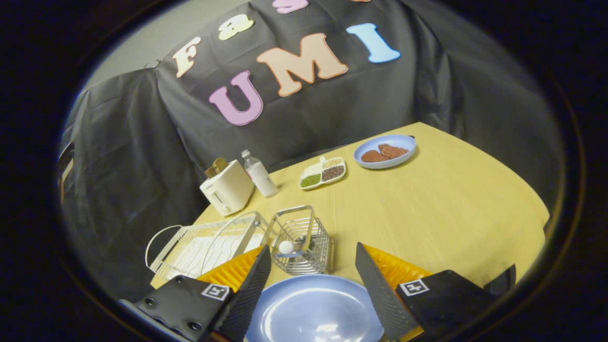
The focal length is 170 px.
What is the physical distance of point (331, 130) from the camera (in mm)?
823

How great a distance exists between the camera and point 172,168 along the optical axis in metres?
0.853

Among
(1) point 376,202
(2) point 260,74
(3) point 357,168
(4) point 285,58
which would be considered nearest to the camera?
(1) point 376,202

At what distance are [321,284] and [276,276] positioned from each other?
0.116 m

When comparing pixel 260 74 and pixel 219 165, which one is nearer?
pixel 219 165

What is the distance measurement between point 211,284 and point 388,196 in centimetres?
34.9

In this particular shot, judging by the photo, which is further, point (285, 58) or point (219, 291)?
point (285, 58)

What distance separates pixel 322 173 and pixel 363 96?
485 millimetres

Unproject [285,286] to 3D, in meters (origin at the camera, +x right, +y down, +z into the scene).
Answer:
(-0.031, 0.201, 0.205)

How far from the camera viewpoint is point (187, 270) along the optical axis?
1.158ft

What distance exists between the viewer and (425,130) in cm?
50.0

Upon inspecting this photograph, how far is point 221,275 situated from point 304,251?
4.77 inches

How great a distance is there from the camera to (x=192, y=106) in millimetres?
862

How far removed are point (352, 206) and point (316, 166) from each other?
11.10 inches

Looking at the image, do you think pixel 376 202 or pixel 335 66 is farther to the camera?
pixel 335 66

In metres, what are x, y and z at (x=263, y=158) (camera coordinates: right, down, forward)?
(-0.236, -0.085, 0.980)

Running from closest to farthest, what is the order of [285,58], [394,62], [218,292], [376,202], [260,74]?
1. [218,292]
2. [376,202]
3. [394,62]
4. [285,58]
5. [260,74]

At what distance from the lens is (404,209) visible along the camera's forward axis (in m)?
0.272

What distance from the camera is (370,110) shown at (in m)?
0.717

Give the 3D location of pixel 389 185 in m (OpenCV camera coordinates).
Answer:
(0.195, 0.036, 0.356)

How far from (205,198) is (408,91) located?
1.350 m

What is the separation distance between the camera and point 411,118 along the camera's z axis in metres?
0.652

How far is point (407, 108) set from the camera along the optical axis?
638mm
